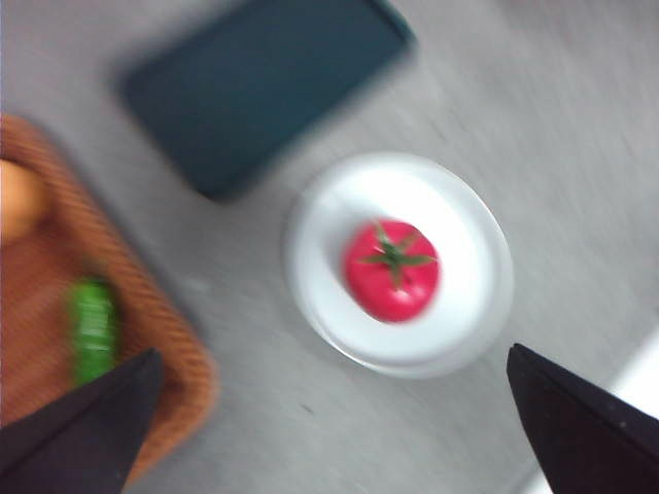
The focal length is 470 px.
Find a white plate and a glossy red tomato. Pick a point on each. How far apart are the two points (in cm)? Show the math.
White plate: at (406, 187), depth ≈ 43.6 cm
Glossy red tomato: at (389, 259), depth ≈ 35.2 cm
Difference across the image ≈ 7.0 cm
Depth difference = 43.6 − 35.2 = 8.4 cm
Straight-line distance = √(difference across the image² + depth difference²) = √(7.0² + 8.4²) = 10.9 cm
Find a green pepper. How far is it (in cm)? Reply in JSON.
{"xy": [93, 301], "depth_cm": 35.5}
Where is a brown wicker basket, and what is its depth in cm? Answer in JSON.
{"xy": [42, 265], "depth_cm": 39.3}
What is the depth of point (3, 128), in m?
0.366
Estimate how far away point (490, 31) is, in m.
0.495
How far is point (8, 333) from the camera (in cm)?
37.8
